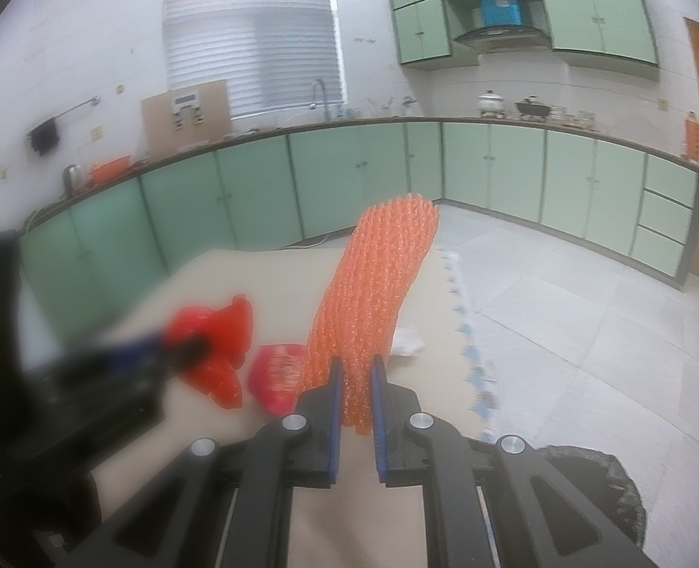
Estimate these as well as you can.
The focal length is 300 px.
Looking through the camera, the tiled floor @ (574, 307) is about 3.5 ft away.
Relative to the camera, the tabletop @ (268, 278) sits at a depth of 1.6 ft.
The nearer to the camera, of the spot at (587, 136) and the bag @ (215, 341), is the bag @ (215, 341).
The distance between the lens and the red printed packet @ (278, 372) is 0.9 ft.
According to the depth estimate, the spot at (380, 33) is 6.8 ft from the camera.
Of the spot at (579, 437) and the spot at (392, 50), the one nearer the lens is the spot at (579, 437).
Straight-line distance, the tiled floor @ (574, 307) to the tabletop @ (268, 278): 4.2 ft.
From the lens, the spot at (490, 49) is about 5.9 ft away.
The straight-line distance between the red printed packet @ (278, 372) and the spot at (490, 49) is 9.7 ft.
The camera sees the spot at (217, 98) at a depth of 4.6 ft.
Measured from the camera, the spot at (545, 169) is 5.2 ft away.
